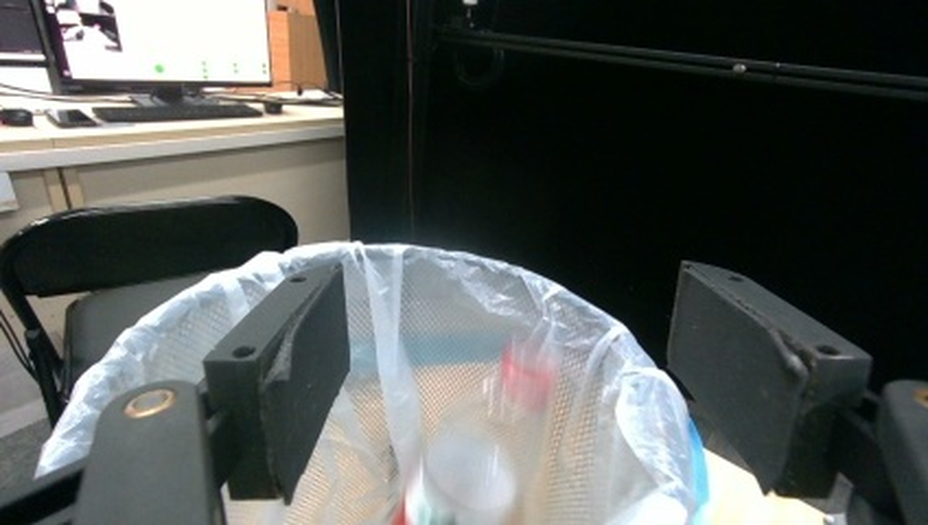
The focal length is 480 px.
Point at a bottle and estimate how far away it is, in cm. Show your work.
Pixel: (471, 484)
Edge pixels: (441, 425), (538, 470)
Size in pixels = sqrt((538 - 441)^2 + (470 - 425)^2) = 107 px
Physical size ≈ 7.4 cm
Distance from the camera = focal length * physical size / size in pixels = 480 * 7.4 / 107 = 33.2 cm
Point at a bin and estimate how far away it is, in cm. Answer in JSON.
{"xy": [443, 302], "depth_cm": 30.6}
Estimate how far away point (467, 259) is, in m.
0.300
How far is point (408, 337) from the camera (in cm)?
31.4
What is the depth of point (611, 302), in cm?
135.4
